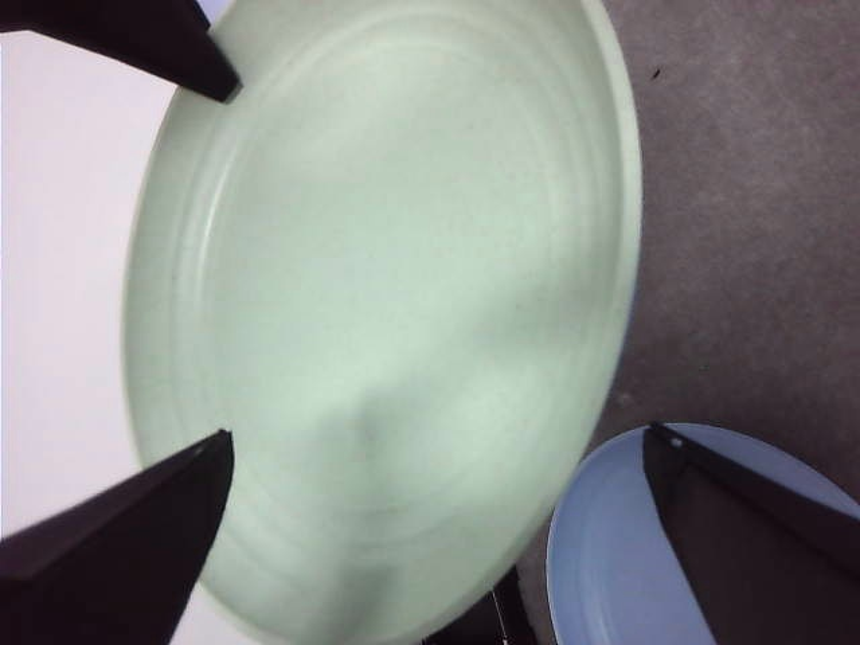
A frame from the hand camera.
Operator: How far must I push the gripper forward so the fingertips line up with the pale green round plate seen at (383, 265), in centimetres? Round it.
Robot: 7
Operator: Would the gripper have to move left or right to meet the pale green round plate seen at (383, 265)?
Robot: left
